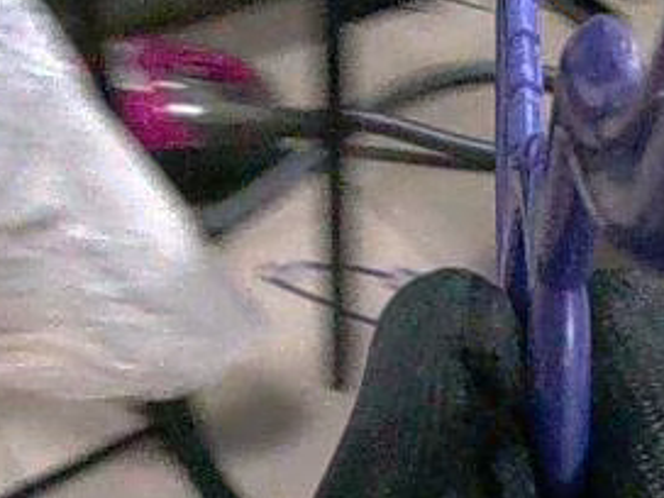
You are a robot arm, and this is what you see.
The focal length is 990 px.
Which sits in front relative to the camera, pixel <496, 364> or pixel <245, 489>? Pixel <496, 364>.
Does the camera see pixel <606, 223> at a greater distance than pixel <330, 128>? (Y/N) N.
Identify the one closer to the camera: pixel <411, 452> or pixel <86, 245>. Pixel <411, 452>.
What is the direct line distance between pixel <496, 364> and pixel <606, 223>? 0.018 meters.
